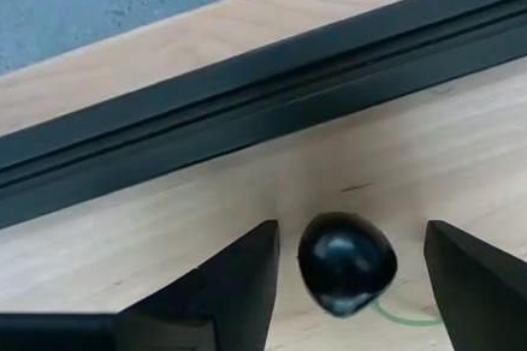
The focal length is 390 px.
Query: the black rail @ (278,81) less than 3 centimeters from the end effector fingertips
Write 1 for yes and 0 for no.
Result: 0
